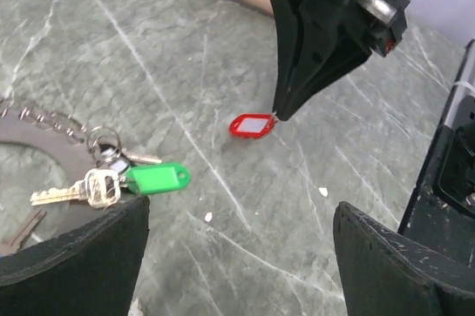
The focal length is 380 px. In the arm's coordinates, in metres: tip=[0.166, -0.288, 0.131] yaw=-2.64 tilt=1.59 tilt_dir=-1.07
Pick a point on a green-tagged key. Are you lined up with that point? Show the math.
Green-tagged key: pixel (158, 178)
Going straight down, the gripper lands at: (186, 306)
Error right in the picture: about -0.033 m
Error up in the picture: about 0.085 m
Picture right, in the arm's axes = (cos(yaw), sin(yaw)) = (cos(-2.64), sin(-2.64)) = (-0.877, -0.481)
Picture up, in the arm's axes = (-sin(yaw), cos(yaw)) = (0.481, -0.877)
Move = error right * picture right + error up * picture up = -0.033 * (-0.877, -0.481) + 0.085 * (0.481, -0.877) = (0.070, -0.059) m
Goal = tip + move = (0.166, -0.288) + (0.070, -0.059) = (0.236, -0.347) m
Distance to move = sqrt(0.070^2 + (-0.059)^2) = 0.092 m
Lined up (within 0.02 m)? 0.092 >= 0.02, so no
